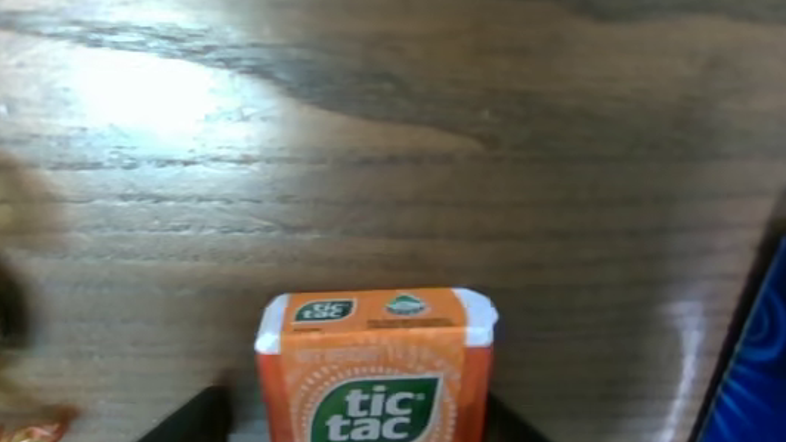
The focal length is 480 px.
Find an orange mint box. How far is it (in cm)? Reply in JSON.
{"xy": [376, 355], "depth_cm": 7.3}
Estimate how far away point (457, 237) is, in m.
0.088
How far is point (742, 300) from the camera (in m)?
0.093
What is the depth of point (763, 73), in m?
0.079
